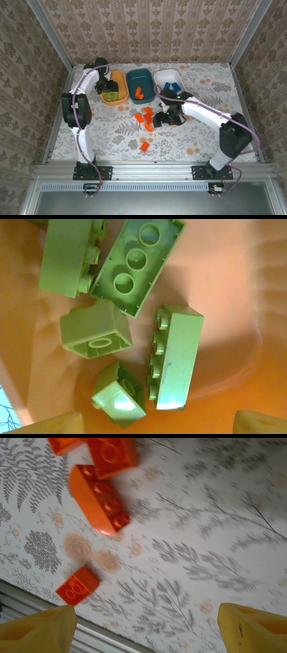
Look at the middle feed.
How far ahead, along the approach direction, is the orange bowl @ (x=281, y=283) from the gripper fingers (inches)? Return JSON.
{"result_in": 2.9}

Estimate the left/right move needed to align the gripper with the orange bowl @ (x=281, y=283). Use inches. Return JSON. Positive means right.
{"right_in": 3.1}

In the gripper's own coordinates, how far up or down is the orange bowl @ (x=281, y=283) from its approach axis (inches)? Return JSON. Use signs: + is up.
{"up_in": 1.6}

